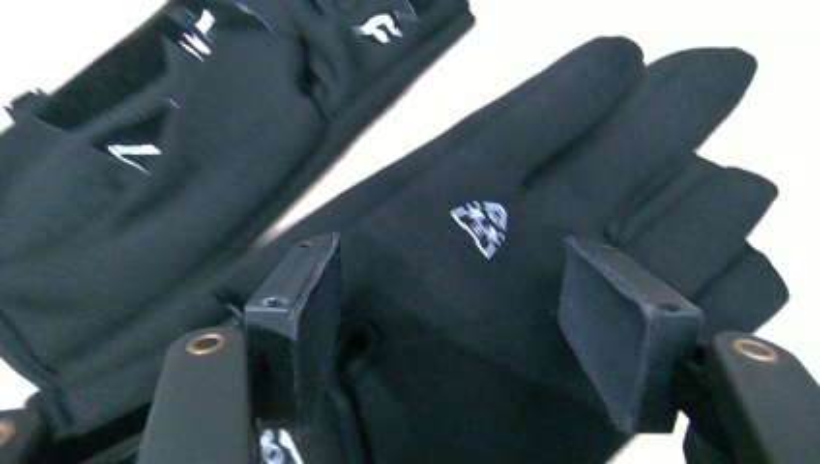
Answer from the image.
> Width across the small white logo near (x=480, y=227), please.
About 0.5in, judging by the image.
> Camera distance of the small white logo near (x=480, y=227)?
I'd estimate 4.2in.
